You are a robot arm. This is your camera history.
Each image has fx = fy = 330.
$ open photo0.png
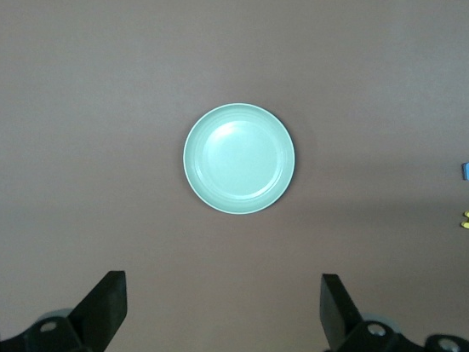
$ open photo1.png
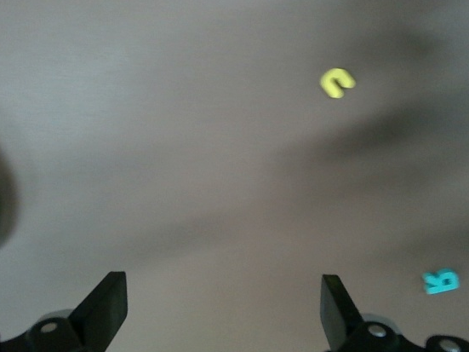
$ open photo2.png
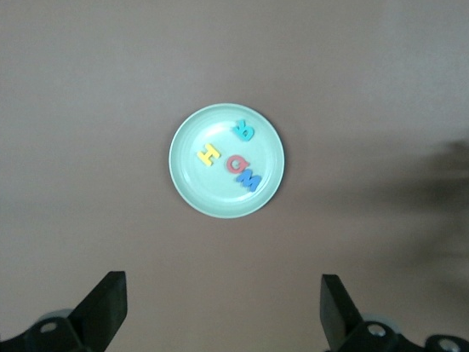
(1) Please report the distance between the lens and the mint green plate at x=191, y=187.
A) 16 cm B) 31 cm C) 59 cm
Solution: C)
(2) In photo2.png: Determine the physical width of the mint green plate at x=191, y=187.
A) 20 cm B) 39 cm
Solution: A)
